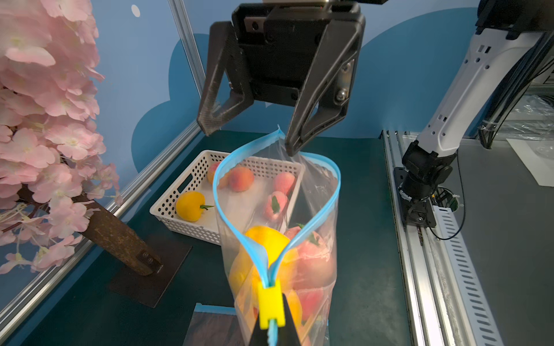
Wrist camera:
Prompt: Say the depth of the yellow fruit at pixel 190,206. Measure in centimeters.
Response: about 49.3 centimeters

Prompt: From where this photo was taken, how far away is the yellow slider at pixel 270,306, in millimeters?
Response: about 80 millimeters

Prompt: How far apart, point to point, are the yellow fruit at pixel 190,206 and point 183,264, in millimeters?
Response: about 128 millimeters

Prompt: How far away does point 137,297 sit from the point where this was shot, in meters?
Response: about 0.404 meters

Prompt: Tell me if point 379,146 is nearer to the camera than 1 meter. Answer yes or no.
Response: yes

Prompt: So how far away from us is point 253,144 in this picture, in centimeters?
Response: about 18.6 centimeters

